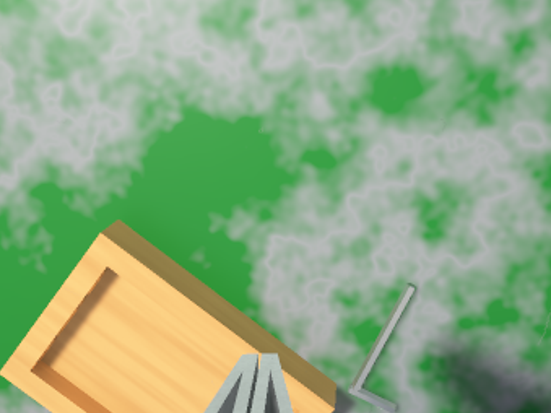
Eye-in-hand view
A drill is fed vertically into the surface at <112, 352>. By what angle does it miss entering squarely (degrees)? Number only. 0
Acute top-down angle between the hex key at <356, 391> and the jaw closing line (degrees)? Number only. 64
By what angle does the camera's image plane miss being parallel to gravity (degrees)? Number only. 73
